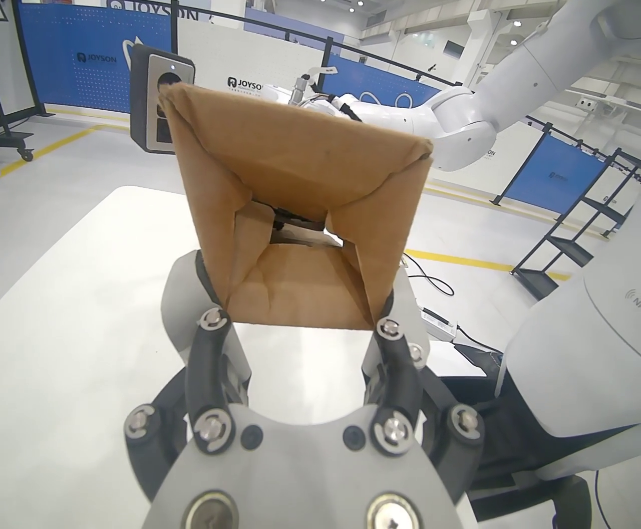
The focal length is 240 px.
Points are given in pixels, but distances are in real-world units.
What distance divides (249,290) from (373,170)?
65 millimetres

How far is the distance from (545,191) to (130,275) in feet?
16.026

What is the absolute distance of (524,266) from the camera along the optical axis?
6.815ft

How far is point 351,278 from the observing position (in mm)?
109

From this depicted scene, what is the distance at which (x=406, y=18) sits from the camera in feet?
13.591

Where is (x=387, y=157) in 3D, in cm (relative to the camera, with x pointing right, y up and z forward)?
(2.5, 3.5, 7.3)

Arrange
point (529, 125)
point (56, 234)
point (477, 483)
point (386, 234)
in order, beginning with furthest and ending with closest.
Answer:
point (529, 125) → point (56, 234) → point (477, 483) → point (386, 234)

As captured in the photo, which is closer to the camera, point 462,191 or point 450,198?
point 450,198

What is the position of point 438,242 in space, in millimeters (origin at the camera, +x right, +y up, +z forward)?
(1182, 240, 2107)

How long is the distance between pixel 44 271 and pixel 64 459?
0.275 m

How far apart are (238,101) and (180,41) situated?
3126 millimetres

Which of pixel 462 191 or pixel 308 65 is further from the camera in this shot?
pixel 462 191

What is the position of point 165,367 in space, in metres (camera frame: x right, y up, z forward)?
(-0.171, -0.119, 0.283)

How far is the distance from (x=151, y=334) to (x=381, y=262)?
0.328 meters

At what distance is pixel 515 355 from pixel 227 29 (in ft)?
10.118

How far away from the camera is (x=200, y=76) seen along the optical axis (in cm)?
229.5

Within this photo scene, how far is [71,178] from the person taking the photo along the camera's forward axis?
1563 mm

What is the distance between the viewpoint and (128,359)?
0.909 ft

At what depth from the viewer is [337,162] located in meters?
0.076

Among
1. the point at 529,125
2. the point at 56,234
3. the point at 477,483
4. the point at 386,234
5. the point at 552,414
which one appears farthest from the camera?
the point at 529,125

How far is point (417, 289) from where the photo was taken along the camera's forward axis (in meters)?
1.540

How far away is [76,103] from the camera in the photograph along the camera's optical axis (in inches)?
91.47

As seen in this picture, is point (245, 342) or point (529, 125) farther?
point (529, 125)
